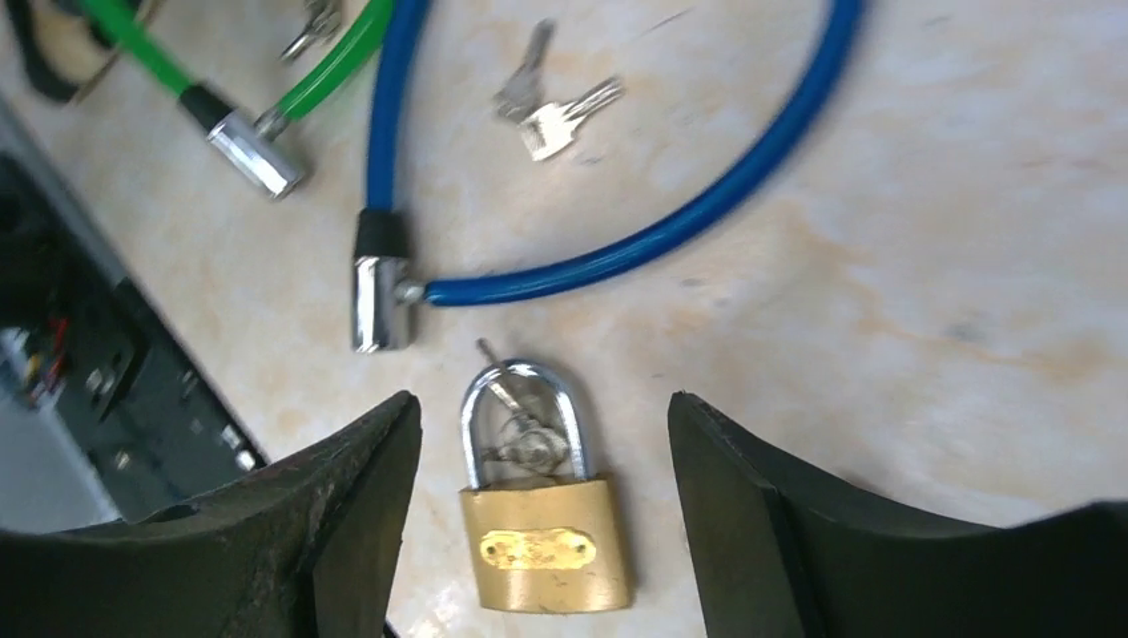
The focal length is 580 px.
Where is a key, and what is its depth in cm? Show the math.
Location: (550, 126)
Edges: (525, 144), (623, 85)
Size in the image = √((623 - 525)² + (144 - 85)²) = 114 px
Actual size ≈ 4.5 cm
Depth = focal length · actual size / size in the image = 580 · 4.5 / 114 = 22.9 cm
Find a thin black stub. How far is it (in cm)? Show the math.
Location: (382, 226)
Edges: (357, 233), (407, 233)
Size in the image = 407 - 357 = 50 px
Actual size ≈ 2.1 cm
Depth = focal length · actual size / size in the image = 580 · 2.1 / 50 = 24.4 cm
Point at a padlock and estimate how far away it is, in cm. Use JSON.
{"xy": [542, 519], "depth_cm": 22.0}
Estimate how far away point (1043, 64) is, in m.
0.16
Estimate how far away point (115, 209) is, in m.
0.35
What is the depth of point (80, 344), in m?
0.36
